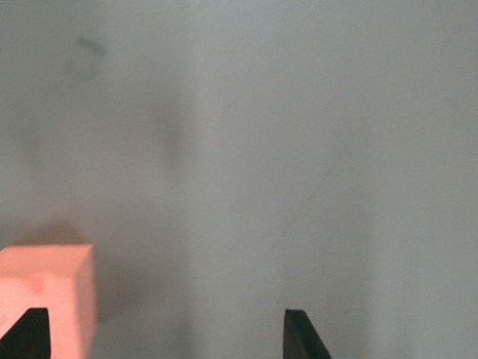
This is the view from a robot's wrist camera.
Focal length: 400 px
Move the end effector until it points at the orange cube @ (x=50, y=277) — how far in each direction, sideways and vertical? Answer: You'd go 6.6 centimetres to the left and 0.8 centimetres up.
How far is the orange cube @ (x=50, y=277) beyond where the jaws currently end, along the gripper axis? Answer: Something like 5.0 centimetres.
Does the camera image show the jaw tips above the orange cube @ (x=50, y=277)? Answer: No.
